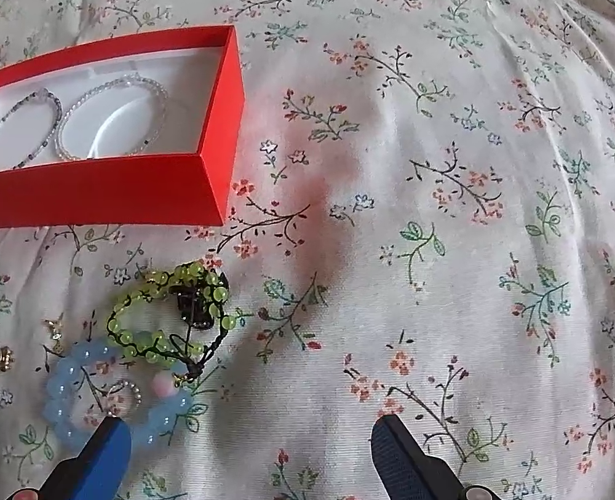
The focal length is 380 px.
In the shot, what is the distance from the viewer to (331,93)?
217mm

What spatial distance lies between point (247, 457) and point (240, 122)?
178 millimetres

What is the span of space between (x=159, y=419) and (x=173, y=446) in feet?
0.043

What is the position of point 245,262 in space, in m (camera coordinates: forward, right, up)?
(0.175, -0.029, -0.006)

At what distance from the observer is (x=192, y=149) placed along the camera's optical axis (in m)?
0.158

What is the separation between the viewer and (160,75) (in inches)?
7.02

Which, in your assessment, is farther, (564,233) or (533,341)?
(564,233)

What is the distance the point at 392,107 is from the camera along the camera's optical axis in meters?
0.211

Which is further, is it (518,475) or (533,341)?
(533,341)

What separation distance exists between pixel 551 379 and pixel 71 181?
0.240 m

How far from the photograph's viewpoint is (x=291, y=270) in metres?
0.171

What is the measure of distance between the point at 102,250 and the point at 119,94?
87mm

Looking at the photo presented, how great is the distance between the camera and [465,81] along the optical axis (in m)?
0.226

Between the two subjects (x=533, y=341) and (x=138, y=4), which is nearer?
(x=533, y=341)

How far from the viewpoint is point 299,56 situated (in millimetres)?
229

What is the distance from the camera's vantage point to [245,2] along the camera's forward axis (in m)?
0.256

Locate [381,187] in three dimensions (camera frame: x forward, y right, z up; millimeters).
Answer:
(188, 38, 32)

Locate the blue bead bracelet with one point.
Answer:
(103, 400)
